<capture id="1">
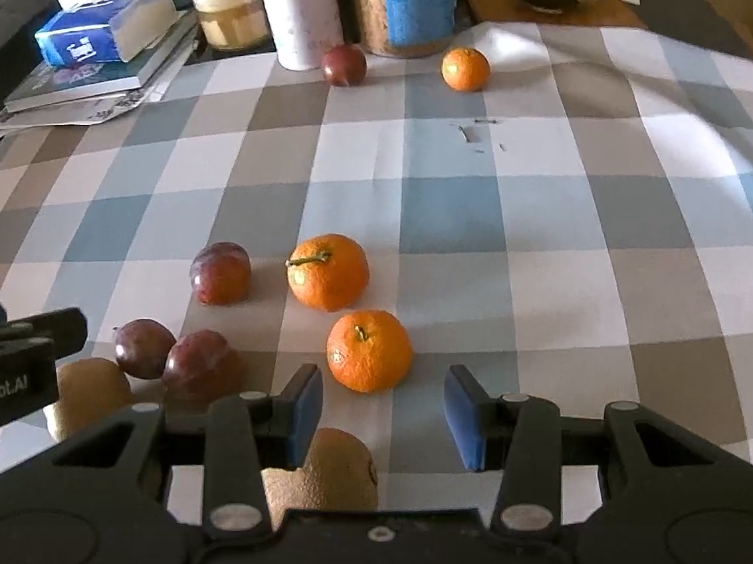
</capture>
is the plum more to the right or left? left
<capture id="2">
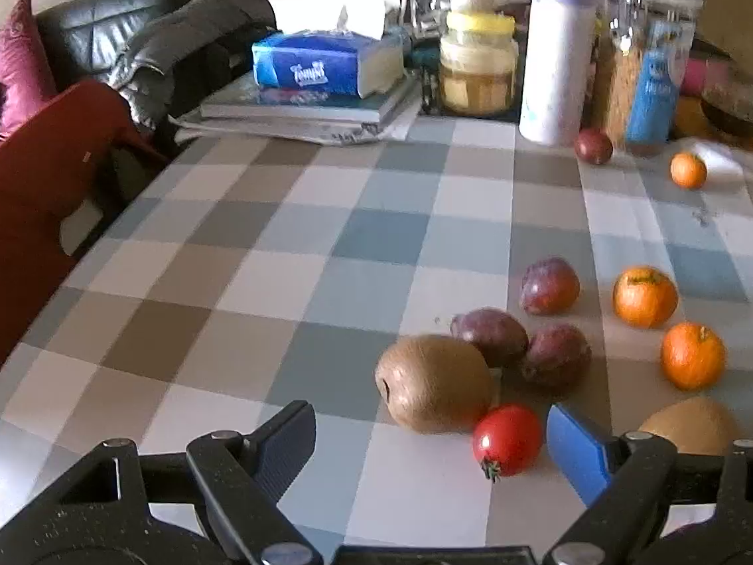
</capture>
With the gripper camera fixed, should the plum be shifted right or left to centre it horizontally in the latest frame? left
